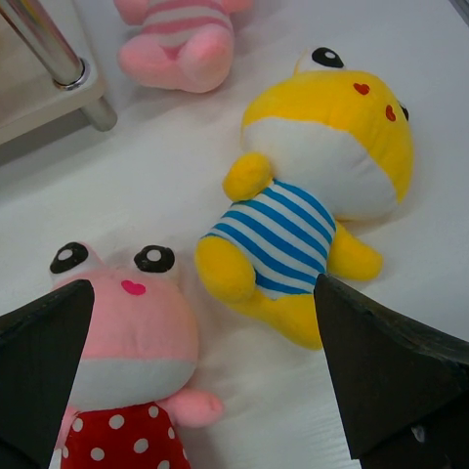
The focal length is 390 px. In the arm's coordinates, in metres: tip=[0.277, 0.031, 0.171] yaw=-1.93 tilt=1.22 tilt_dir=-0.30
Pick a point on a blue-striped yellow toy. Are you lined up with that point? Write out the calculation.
Blue-striped yellow toy: at (325, 161)
Going straight down, the gripper lands at: (244, 328)
Error right in the image ≈ 0.062 m
Error up in the image ≈ 0.088 m
Image right, in the arm's axes = (cos(yaw), sin(yaw)) = (cos(-1.93), sin(-1.93)) = (-0.352, -0.936)
Image up, in the arm's axes = (-sin(yaw), cos(yaw)) = (0.936, -0.352)
Move = error right × image right + error up × image up = 0.062 × (-0.352, -0.936) + 0.088 × (0.936, -0.352) = (0.061, -0.089) m
Goal = tip + move = (0.277, 0.031) + (0.061, -0.089) = (0.338, -0.058) m
Distance to move = √(0.061² + (-0.089)²) = 0.108 m
Lined up (within 0.02 m)? 0.108 ≥ 0.02, so no
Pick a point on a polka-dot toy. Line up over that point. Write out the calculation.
Polka-dot toy: at (134, 437)
Going straight down, the gripper lands at: (244, 328)
Error right in the image ≈ -0.058 m
Error up in the image ≈ -0.065 m
Image right, in the arm's axes = (cos(yaw), sin(yaw)) = (cos(-1.93), sin(-1.93)) = (-0.352, -0.936)
Image up, in the arm's axes = (-sin(yaw), cos(yaw)) = (0.936, -0.352)
Move = error right × image right + error up × image up = -0.058 × (-0.352, -0.936) + (-0.065) × (0.936, -0.352) = (-0.040, 0.077) m
Goal = tip + move = (0.277, 0.031) + (-0.040, 0.077) = (0.237, 0.108) m
Distance to move = √((-0.040)² + 0.077²) = 0.087 m
Lined up to begin with (within 0.02 m)? 0.087 ≥ 0.02, so no
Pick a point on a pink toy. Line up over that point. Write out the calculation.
Pink toy: at (182, 51)
Going straight down, the gripper lands at: (244, 328)
Error right in the image ≈ -0.031 m
Error up in the image ≈ 0.196 m
Image right, in the arm's axes = (cos(yaw), sin(yaw)) = (cos(-1.93), sin(-1.93)) = (-0.352, -0.936)
Image up, in the arm's axes = (-sin(yaw), cos(yaw)) = (0.936, -0.352)
Move = error right × image right + error up × image up = -0.031 × (-0.352, -0.936) + 0.196 × (0.936, -0.352) = (0.194, -0.040) m
Goal = tip + move = (0.277, 0.031) + (0.194, -0.040) = (0.471, -0.009) m
Distance to move = √(0.194² + (-0.040)²) = 0.198 m
Lined up to begin with (within 0.02 m)? 0.198 ≥ 0.02, so no
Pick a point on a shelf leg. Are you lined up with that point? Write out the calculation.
Shelf leg: at (28, 17)
Going straight down, the gripper lands at: (244, 328)
Error right in the image ≈ -0.111 m
Error up in the image ≈ 0.175 m
Image right, in the arm's axes = (cos(yaw), sin(yaw)) = (cos(-1.93), sin(-1.93)) = (-0.352, -0.936)
Image up, in the arm's axes = (-sin(yaw), cos(yaw)) = (0.936, -0.352)
Move = error right × image right + error up × image up = -0.111 × (-0.352, -0.936) + 0.175 × (0.936, -0.352) = (0.203, 0.042) m
Goal = tip + move = (0.277, 0.031) + (0.203, 0.042) = (0.480, 0.073) m
Distance to move = √(0.203² + 0.042²) = 0.207 m
Lined up (within 0.02 m)? 0.207 ≥ 0.02, so no
